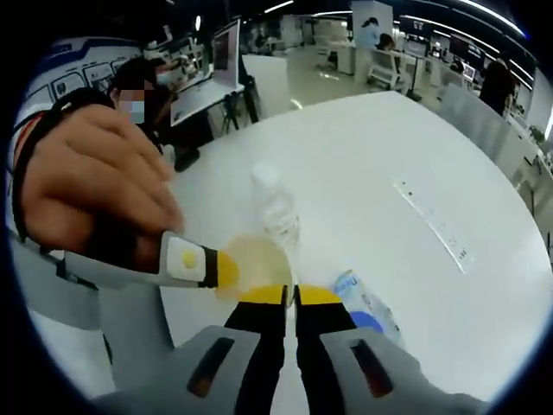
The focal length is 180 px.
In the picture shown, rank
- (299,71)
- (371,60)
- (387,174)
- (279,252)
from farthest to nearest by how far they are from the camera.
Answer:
(299,71) → (371,60) → (387,174) → (279,252)

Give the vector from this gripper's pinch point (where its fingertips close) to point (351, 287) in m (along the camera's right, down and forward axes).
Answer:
(0.089, 0.079, 0.123)

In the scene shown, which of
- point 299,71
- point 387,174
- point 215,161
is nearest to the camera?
point 387,174

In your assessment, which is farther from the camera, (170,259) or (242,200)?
(242,200)

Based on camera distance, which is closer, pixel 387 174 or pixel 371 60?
pixel 387 174

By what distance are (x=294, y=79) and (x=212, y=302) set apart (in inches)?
159.27

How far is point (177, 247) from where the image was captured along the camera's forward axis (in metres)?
0.070

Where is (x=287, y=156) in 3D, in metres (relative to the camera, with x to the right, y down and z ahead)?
(0.001, -0.122, 0.478)

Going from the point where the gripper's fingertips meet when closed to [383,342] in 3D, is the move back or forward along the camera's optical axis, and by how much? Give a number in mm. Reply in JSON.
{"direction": "back", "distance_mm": 83}

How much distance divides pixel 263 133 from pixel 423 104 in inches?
129.75

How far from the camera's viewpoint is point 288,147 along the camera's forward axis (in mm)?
502

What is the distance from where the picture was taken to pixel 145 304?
25.6 centimetres

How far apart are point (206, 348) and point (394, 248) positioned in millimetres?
339

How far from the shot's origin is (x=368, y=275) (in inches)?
10.72

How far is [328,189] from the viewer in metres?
0.393

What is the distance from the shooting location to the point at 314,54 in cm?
360.6

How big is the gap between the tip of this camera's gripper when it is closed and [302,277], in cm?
17.7

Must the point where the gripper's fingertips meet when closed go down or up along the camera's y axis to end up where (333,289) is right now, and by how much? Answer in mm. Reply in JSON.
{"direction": "down", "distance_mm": 88}

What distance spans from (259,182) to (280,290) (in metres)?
0.130

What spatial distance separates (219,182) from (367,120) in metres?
0.529

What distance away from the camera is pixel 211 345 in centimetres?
4.6

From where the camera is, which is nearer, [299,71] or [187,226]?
[187,226]

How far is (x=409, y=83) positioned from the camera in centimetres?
206.5

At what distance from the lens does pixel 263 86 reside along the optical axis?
1.658 m

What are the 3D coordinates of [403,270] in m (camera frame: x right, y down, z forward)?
(0.210, 0.123, 0.264)

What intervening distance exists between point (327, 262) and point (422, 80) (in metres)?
4.020

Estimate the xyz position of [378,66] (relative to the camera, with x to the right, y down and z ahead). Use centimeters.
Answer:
(132.5, -195.5, 184.2)
